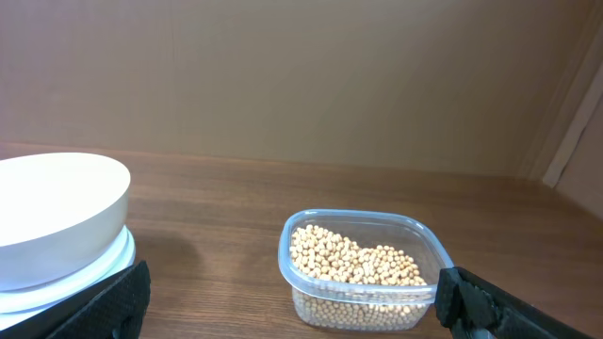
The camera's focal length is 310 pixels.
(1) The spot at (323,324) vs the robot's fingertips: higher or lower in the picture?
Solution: Lower.
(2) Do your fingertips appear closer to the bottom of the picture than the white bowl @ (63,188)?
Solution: Yes.
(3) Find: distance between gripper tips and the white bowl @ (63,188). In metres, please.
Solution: About 0.372 m.
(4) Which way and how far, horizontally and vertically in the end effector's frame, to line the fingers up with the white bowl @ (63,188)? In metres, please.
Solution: 0.273 m left and 0.094 m down.
